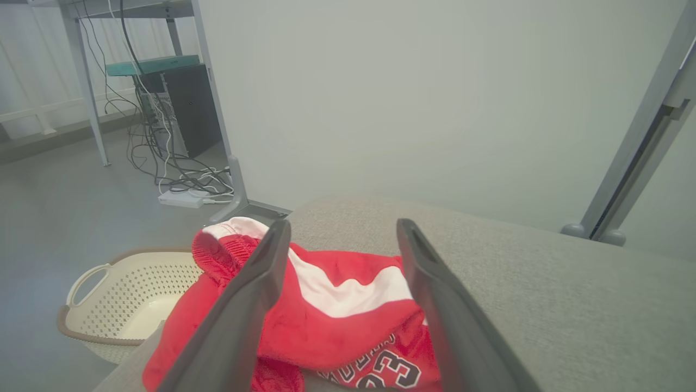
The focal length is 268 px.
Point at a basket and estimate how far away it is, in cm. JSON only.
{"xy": [114, 294], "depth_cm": 59.9}
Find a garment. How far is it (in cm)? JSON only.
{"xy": [336, 315], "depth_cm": 20.3}
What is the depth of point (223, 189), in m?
1.196
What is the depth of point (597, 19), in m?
0.391
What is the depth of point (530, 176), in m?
0.545
